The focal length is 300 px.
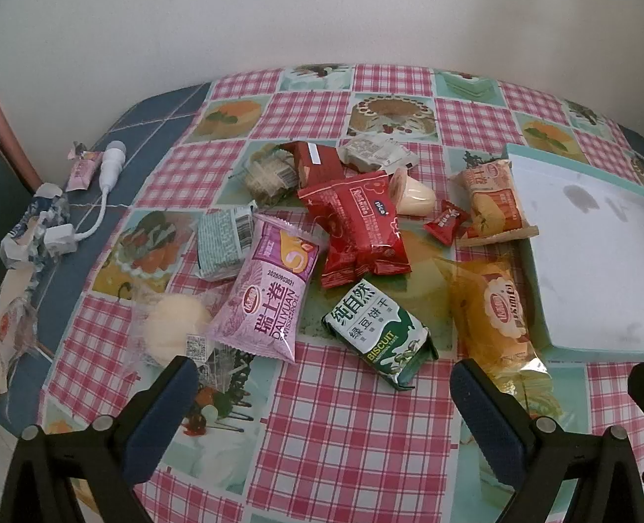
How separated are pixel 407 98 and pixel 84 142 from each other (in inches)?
38.88

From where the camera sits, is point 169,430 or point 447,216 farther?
point 447,216

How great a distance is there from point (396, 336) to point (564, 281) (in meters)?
0.177

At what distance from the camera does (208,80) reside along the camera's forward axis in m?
0.551

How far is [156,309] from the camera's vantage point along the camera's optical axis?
0.202 metres

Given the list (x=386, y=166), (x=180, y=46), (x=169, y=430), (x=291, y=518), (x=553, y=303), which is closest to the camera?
(x=169, y=430)

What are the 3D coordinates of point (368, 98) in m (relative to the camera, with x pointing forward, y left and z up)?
(0.397, -0.068, 0.238)

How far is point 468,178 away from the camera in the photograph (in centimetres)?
24.8

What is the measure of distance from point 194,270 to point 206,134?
24.9 cm

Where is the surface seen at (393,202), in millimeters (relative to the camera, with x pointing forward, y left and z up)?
(245, -59, 49)

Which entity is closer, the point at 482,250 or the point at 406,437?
the point at 406,437

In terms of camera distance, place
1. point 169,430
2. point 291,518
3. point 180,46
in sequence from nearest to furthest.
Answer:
point 169,430
point 291,518
point 180,46

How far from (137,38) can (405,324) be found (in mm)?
784

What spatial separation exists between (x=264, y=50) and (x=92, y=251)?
0.473m

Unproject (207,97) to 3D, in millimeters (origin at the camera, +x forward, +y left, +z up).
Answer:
(461, 204, 294)

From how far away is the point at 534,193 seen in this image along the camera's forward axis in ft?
0.876

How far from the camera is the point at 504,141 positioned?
32.5cm

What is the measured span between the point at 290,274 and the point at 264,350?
0.055 metres

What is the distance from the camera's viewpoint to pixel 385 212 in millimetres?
221

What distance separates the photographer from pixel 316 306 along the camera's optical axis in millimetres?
231

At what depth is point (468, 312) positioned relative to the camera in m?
0.178

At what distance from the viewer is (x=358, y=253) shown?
8.49 inches

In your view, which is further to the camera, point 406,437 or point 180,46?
point 180,46
